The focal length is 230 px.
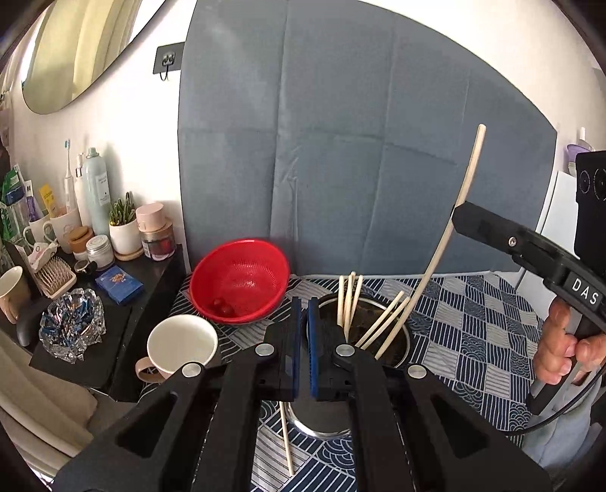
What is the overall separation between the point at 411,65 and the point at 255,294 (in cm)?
54.8

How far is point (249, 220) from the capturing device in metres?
0.443

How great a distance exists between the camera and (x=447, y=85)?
0.333 m

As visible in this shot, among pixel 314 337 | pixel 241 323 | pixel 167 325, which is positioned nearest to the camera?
pixel 314 337

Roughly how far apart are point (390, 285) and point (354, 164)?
0.293 metres

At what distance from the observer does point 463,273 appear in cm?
59.1

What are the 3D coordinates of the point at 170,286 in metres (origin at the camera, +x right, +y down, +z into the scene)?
(-0.250, 0.076, 0.387)

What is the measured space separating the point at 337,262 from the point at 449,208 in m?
0.304

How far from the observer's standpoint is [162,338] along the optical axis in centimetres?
25.8

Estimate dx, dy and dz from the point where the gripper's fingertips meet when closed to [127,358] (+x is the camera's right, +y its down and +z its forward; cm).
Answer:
(-22.7, 11.2, 8.3)

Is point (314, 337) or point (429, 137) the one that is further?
point (429, 137)

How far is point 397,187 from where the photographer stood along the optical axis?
0.435 meters

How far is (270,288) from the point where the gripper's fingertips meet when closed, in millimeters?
306

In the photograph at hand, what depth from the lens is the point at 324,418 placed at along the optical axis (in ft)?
0.644

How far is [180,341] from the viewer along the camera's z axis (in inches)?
10.95

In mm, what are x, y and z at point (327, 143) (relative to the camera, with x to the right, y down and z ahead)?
(45, -182, 383)

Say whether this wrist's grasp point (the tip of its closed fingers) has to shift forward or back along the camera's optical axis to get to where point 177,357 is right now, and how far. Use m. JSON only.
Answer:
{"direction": "forward", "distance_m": 0.134}

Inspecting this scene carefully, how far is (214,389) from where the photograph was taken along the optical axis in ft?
0.208

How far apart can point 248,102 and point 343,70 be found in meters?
0.176

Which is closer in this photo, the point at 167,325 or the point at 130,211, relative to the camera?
the point at 167,325

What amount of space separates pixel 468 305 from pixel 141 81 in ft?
2.910

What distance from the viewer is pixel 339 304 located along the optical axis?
225 millimetres

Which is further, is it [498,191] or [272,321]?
[498,191]

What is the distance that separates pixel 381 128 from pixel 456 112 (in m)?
0.203

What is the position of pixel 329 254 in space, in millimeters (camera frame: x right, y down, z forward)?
(58, 18, 500)

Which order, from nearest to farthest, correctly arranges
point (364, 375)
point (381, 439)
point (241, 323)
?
point (381, 439) < point (364, 375) < point (241, 323)

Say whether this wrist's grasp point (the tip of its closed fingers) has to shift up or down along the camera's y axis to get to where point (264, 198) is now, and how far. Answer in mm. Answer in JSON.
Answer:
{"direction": "up", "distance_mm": 123}
